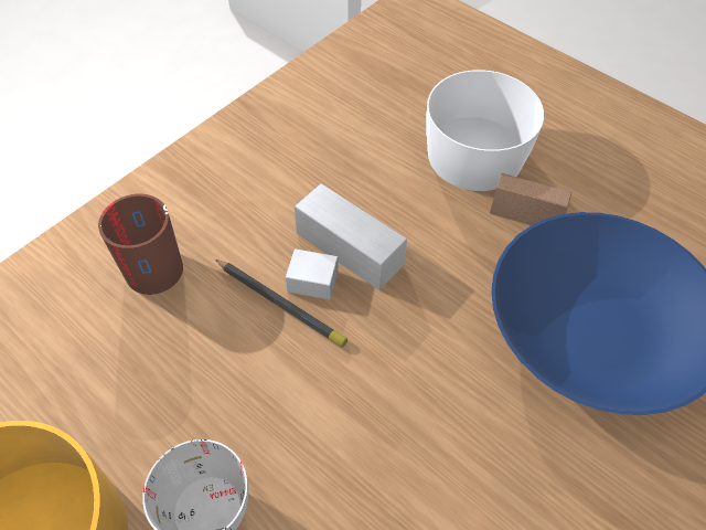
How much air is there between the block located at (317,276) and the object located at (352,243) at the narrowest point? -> Roughly 7 millimetres
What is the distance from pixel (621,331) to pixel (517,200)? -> Roughly 147 millimetres
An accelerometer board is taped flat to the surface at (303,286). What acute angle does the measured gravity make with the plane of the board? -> Roughly 1 deg
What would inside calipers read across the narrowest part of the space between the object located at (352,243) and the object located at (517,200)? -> Roughly 104 millimetres
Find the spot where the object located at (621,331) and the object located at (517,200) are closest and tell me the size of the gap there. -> Roughly 10 millimetres
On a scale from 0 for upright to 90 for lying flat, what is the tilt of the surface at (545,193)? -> Roughly 89 deg
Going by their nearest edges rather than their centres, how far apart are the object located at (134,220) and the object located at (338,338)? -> Roughly 29 millimetres
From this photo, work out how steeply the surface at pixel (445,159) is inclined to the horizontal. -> Roughly 83 deg
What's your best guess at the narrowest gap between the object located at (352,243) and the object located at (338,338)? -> Roughly 57 millimetres
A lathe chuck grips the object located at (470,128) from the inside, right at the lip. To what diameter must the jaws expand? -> Roughly 107 millimetres
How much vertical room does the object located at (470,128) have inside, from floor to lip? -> Roughly 56 millimetres
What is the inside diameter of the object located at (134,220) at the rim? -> Roughly 51 millimetres
